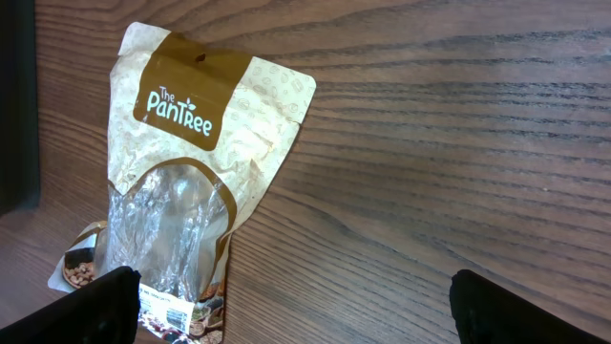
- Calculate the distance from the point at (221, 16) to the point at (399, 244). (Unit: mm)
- 180 millimeters
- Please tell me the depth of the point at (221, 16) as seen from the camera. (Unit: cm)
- 20.1 centimeters
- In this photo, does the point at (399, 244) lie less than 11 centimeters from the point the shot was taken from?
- no
